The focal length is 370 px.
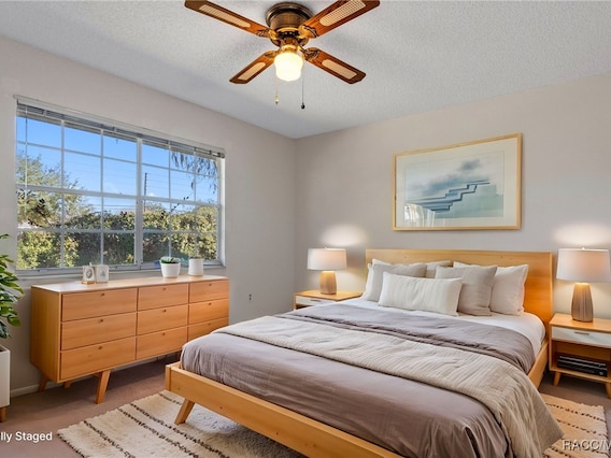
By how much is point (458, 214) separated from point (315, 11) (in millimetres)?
2519

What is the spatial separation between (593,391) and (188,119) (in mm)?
4328

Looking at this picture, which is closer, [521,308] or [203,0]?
[203,0]

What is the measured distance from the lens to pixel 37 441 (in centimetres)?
212

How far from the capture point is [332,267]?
14.3 feet

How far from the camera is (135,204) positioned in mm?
3518

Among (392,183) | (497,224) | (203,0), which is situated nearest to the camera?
(203,0)

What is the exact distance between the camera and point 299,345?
7.03ft

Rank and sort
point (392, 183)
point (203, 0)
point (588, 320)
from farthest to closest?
point (392, 183) > point (588, 320) > point (203, 0)

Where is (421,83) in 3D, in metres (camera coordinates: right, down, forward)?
(1.04, -1.31, 3.38)

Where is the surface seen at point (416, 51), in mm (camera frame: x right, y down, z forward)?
(823, -1319, 2787)

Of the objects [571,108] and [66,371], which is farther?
[571,108]

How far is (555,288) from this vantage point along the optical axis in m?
3.39

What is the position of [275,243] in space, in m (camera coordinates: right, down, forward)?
(-0.40, 0.19, 4.96)

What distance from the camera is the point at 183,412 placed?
2.34 meters

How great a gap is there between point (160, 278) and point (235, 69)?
1.94 meters

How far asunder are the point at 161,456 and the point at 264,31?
246 cm

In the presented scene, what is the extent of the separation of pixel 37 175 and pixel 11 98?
576mm

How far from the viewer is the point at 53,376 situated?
8.20ft

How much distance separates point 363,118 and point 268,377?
3331mm

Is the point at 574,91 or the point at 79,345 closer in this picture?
the point at 79,345

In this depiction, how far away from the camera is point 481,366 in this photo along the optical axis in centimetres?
184

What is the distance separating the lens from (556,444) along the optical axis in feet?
7.11
